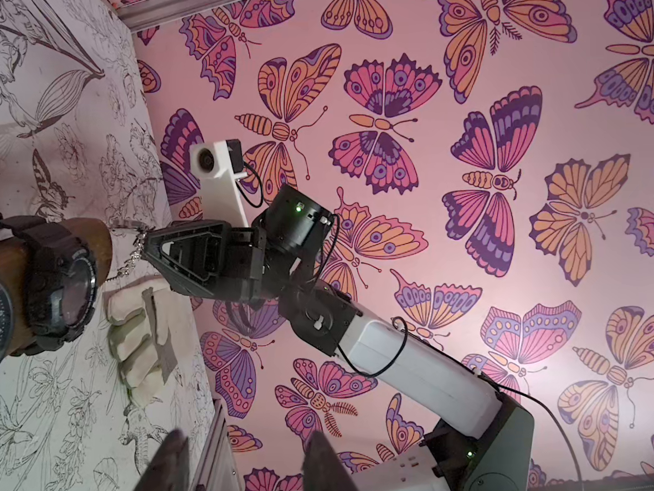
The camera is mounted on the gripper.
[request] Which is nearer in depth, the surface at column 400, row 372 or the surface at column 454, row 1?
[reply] the surface at column 400, row 372
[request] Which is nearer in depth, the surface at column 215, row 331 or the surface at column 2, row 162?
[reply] the surface at column 2, row 162
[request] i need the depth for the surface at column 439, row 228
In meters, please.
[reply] 0.75 metres
